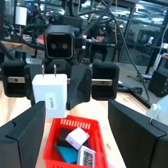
Q: Could you work out how far sideways the hand needs to shift to line up with the adapter at pixel <51, 95>? Use a full sentence.
A: To line the gripper up with the adapter at pixel <51, 95>, it needs to move 2.6 cm to the left.
Q: Could you work out how far sideways the hand needs to shift to line up with the red tray at pixel <96, 143>? Use a full sentence.
A: To line the gripper up with the red tray at pixel <96, 143>, it needs to move 5.9 cm to the right.
Q: What's the distance from my viewpoint to the red tray at pixel <96, 143>? Use a full sentence.
A: The distance between the lens and the red tray at pixel <96, 143> is 33.3 cm.
Q: Looking down the gripper's axis, how far ahead of the tips is the adapter at pixel <51, 95>? Use a full sentence.
A: Measured along the approach axis, the fingertips are short of the adapter at pixel <51, 95> by 5.2 cm.
